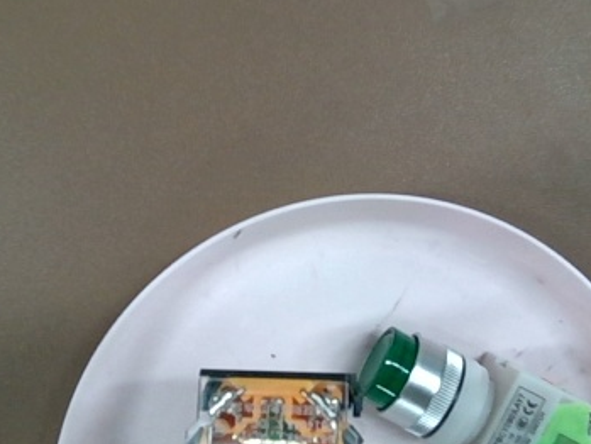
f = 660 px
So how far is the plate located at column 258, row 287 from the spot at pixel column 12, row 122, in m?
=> 0.089 m
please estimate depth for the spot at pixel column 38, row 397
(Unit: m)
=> 0.200 m
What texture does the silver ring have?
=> Fine ridges around its edge
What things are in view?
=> A pale round plate, a green-capped push button or indicator light, and a clear-cased electrical part on a brown surface
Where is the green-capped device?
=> It is on the plate, to the right of the clear component with orange inside.
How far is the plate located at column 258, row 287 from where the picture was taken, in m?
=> 0.199 m
